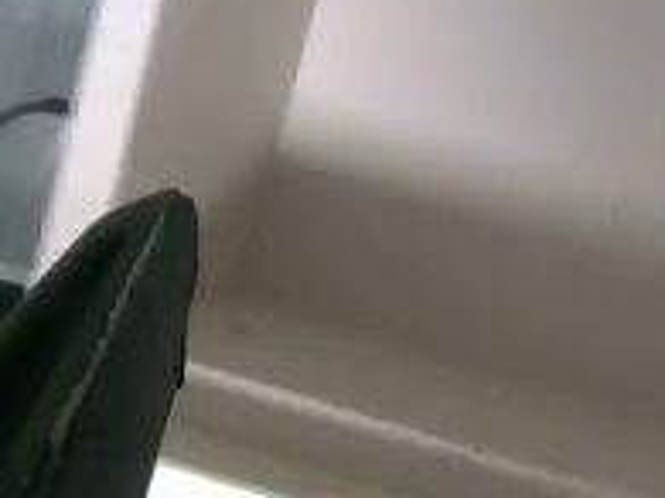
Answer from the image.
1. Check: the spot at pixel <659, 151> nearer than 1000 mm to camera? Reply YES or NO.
YES
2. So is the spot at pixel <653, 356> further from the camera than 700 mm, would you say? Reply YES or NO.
NO
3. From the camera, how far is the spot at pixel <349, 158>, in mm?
From the look of it, the spot at pixel <349, 158> is 467 mm from the camera.
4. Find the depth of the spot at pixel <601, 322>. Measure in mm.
The spot at pixel <601, 322> sits 436 mm from the camera.
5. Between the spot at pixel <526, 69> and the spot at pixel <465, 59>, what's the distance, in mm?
Taking depth into account, the spot at pixel <526, 69> and the spot at pixel <465, 59> are 25 mm apart.
